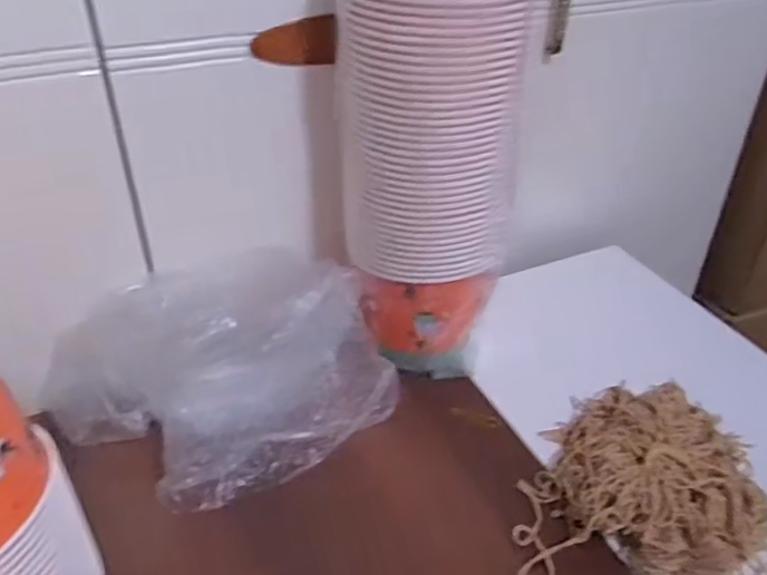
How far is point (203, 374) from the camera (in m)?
0.613
